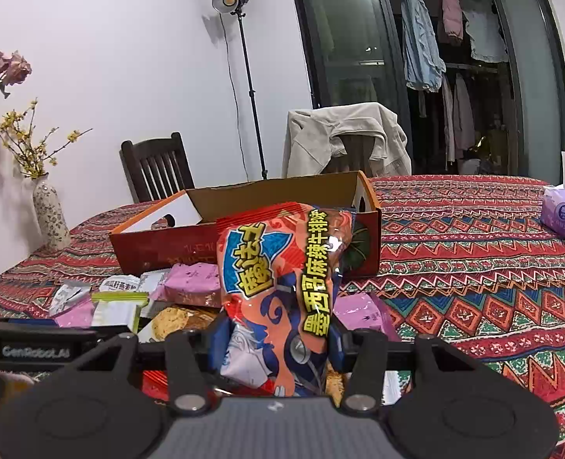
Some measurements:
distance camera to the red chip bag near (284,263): 145 millimeters.
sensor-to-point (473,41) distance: 1926 millimeters.
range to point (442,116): 2692 millimeters.
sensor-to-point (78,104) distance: 723 millimeters.
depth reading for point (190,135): 1405 millimeters.
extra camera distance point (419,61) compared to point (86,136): 1244 millimeters.
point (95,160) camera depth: 823 millimeters.
